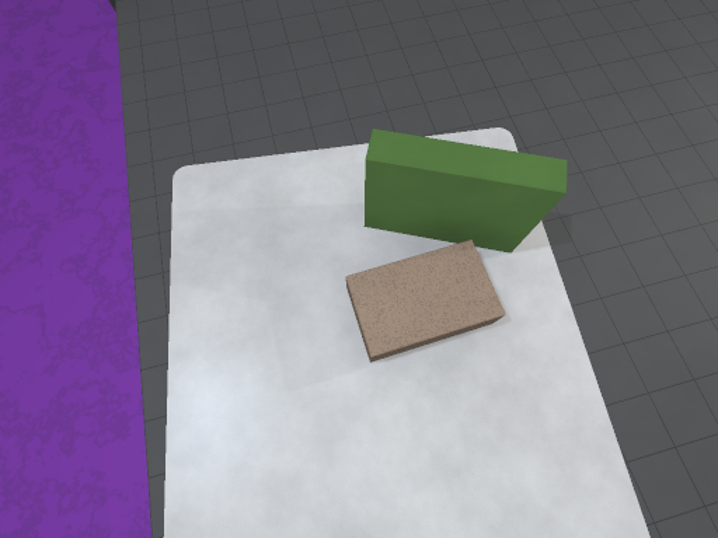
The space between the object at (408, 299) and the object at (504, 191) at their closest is 11 mm.
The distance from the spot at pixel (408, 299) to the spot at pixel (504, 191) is 118 mm.
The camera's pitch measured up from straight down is 20 degrees.
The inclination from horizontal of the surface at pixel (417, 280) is 0 degrees.
